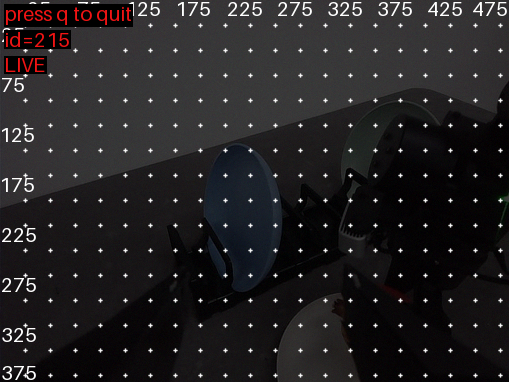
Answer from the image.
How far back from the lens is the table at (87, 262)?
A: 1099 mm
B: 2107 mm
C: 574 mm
C
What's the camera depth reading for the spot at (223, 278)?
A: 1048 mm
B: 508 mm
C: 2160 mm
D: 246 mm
B
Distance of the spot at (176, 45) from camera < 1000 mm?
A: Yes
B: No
A
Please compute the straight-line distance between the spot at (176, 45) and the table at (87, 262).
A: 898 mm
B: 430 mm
B
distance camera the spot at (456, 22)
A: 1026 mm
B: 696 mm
A
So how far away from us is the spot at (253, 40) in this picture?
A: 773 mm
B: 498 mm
A
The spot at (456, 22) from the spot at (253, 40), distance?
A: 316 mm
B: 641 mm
B
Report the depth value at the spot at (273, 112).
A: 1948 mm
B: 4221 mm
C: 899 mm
C
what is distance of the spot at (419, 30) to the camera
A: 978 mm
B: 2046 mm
A
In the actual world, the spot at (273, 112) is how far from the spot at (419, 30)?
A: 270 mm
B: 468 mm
B
